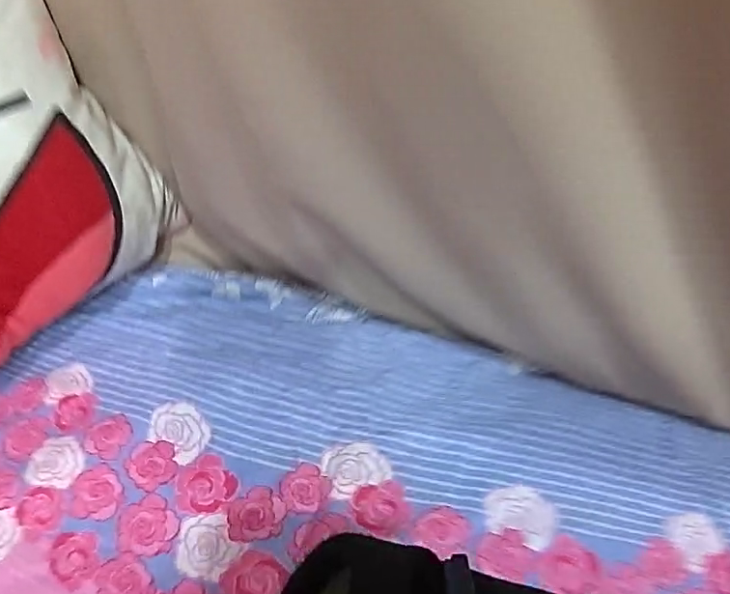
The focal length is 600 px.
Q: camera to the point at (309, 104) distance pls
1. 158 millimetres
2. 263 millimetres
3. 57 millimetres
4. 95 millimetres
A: 2
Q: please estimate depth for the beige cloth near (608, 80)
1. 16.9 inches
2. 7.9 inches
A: 2
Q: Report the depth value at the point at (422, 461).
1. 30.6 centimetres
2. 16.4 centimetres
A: 1
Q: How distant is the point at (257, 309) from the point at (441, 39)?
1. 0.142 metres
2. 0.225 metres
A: 2
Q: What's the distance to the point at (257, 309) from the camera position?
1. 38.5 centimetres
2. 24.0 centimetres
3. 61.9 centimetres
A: 1
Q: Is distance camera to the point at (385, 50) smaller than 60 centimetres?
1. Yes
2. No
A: 1
